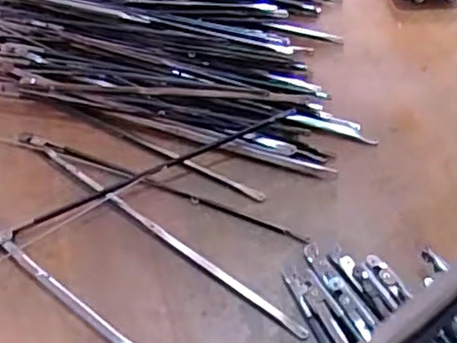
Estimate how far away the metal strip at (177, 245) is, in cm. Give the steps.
Edges: (27, 134), (305, 328)
Actual size ≈ 16.9 cm
Size in the image = √((305 − 27)² + (328 − 134)²) = 339 px
Focal length ≈ 620 px
Depth = focal length × actual size ÷ size in the image = 620 × 16.9 ÷ 339 = 30.9 cm
